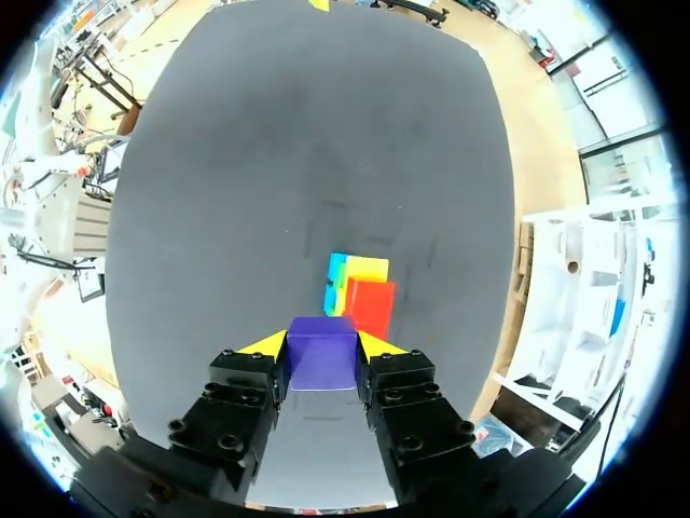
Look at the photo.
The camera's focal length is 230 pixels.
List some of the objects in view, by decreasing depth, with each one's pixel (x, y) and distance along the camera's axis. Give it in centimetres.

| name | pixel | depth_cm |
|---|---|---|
| cardboard box | [524, 266] | 108.8 |
| cardboard box | [522, 295] | 107.9 |
| blue block | [330, 296] | 24.7 |
| blue block | [336, 259] | 24.6 |
| yellow block | [341, 294] | 19.8 |
| yellow block | [360, 268] | 18.2 |
| red block | [370, 303] | 15.6 |
| yellow block | [372, 345] | 9.4 |
| yellow block | [271, 345] | 9.3 |

